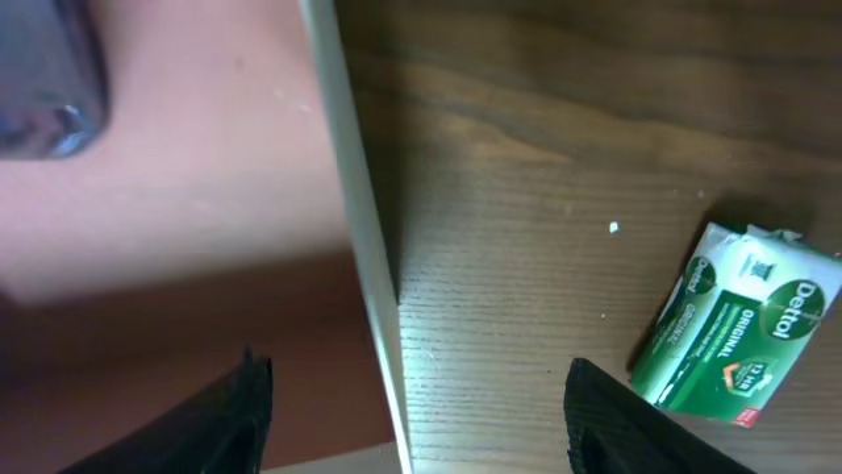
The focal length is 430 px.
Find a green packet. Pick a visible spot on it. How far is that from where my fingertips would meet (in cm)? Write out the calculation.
Where the fingertips would meet: pixel (416, 391), depth ≈ 9.5 cm
Green packet: pixel (755, 289), depth ≈ 17.1 cm
Ahead = object depth - fingertip depth = 17.1 - 9.5 = 7.6 cm
Right of the fingertips ≈ 13.7 cm
Down from the fingertips ≈ -1.3 cm
Distance = √(ahead² + right² + down²) = √(7.6² + 13.7² + (-1.3)²) = 15.7 cm
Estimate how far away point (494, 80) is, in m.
0.168
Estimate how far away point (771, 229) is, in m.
0.197
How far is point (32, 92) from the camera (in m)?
0.154
